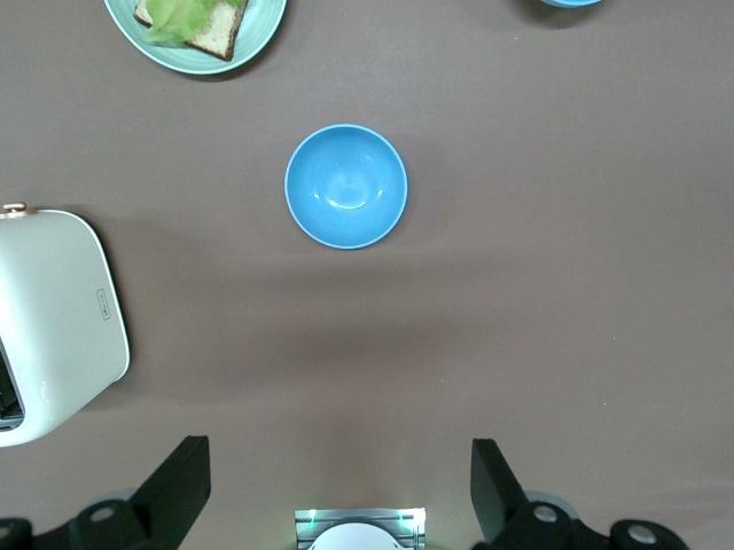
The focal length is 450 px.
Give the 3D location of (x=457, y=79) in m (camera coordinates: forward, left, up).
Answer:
(0.508, -0.099, 0.230)

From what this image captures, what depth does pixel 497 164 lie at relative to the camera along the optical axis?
532 mm

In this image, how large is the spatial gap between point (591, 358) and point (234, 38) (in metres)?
0.596

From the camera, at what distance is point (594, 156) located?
530mm

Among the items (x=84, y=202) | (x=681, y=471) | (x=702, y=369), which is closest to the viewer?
(x=84, y=202)

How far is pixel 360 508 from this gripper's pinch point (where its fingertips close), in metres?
0.574

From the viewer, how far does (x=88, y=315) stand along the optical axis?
0.510m

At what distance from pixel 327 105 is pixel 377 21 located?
0.107m

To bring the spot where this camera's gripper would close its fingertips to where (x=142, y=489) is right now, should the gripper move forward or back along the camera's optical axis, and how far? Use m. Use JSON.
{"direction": "back", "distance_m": 0.048}

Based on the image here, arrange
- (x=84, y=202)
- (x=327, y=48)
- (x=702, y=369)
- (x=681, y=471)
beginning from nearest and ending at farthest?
(x=327, y=48), (x=84, y=202), (x=702, y=369), (x=681, y=471)

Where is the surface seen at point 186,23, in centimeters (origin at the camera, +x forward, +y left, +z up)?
(47.1, 19.7, 27.4)

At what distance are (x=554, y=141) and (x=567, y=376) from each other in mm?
312

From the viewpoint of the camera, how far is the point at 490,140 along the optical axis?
525 mm

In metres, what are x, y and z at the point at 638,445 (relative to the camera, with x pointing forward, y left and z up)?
(0.636, -0.386, -0.239)

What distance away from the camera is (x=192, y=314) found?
0.583 m

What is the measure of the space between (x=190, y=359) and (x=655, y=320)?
2.046ft

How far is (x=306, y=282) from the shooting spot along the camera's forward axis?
0.571 meters

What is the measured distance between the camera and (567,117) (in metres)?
0.518

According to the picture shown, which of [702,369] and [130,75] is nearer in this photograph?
[130,75]

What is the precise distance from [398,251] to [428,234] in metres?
0.043

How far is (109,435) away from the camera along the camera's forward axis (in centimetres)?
63.2

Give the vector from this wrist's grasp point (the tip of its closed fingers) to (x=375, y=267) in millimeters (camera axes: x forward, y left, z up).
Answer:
(402, -17, 78)

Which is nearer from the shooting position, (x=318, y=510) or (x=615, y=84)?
(x=615, y=84)

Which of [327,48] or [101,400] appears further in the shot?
[101,400]

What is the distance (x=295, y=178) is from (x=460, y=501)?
52.3 centimetres

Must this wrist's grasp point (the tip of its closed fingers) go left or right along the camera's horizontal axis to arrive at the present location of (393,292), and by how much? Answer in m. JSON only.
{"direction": "right", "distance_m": 0.040}

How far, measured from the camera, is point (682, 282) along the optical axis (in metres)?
0.571
